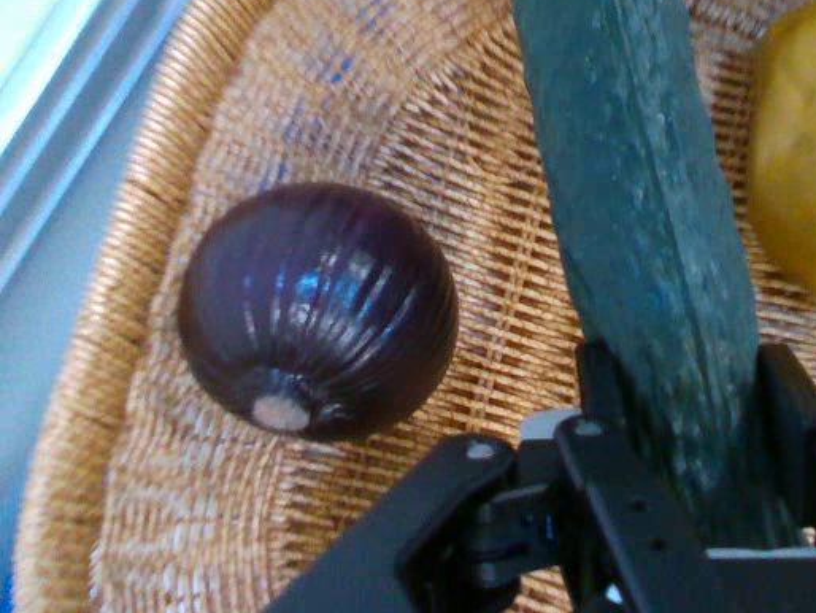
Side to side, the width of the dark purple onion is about 3 inches.
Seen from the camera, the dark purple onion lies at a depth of 10 inches.
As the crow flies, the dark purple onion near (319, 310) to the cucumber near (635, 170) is 5 inches.
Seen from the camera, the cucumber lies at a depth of 7 inches.
